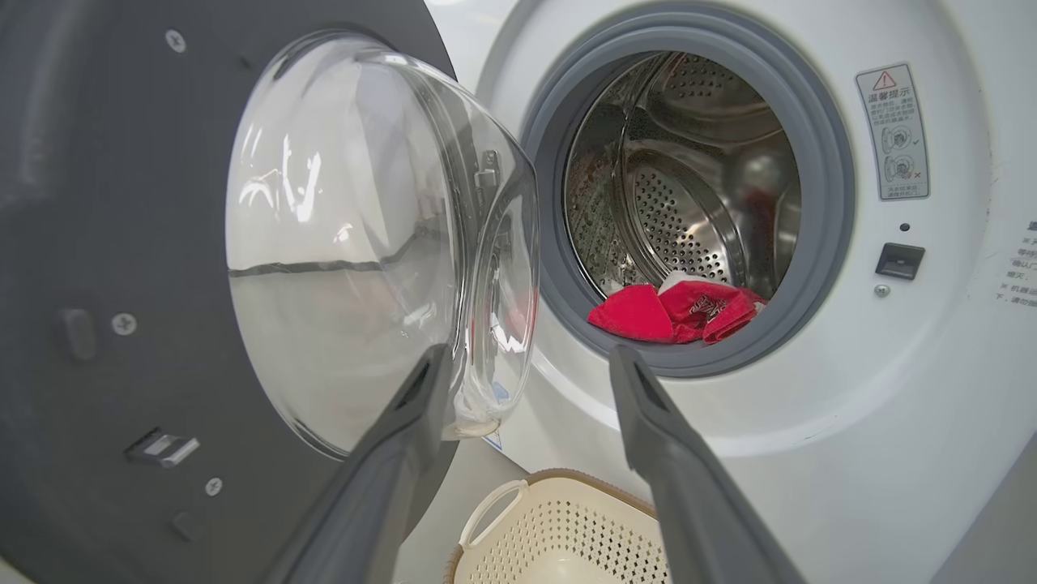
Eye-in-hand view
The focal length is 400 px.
Without touching the camera, which way should the warning sticker be moved sideways so that it's centred horizontally in the frame?
Answer:
Left.
When the warning sticker is moved over to the washing machine @ (x=660, y=114), does it end up farther from the camera or closer to it?
Answer:
Farther.
